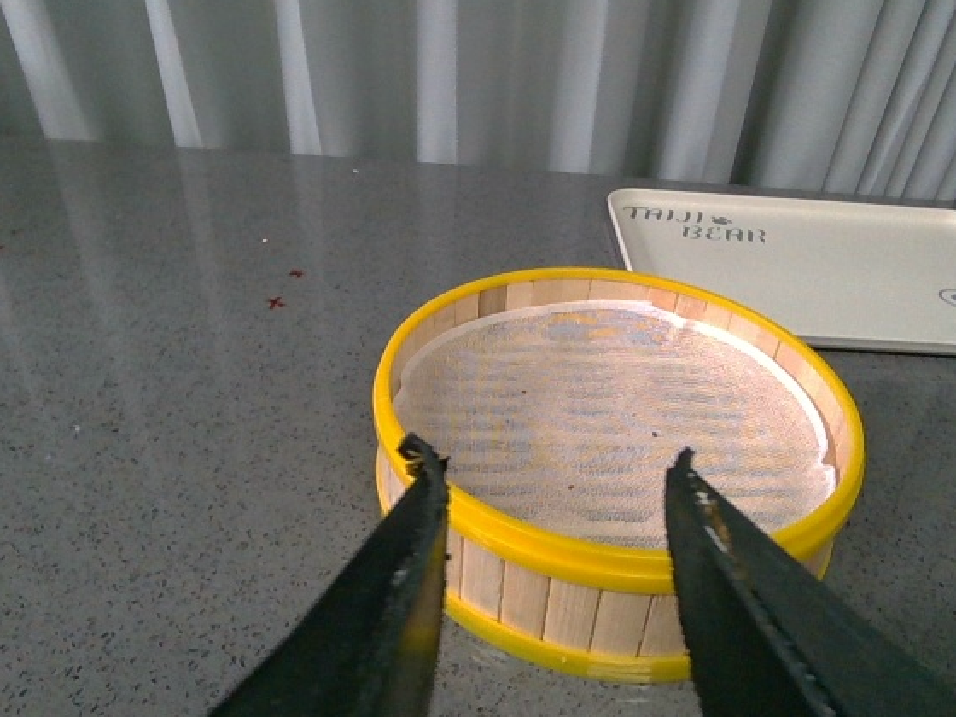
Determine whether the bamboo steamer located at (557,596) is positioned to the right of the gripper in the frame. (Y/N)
Y.
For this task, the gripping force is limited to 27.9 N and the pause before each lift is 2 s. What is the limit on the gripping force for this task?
27.9 N
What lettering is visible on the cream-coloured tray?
The tray bears the words "TAIJI BEAR" in dark lettering.
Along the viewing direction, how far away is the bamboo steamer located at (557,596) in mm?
235 mm.
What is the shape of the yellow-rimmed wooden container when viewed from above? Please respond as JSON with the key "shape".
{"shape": "round"}
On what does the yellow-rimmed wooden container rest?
On a grey surface
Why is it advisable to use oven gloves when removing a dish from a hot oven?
Oven gloves protect the hands from being burned by the hot dish.
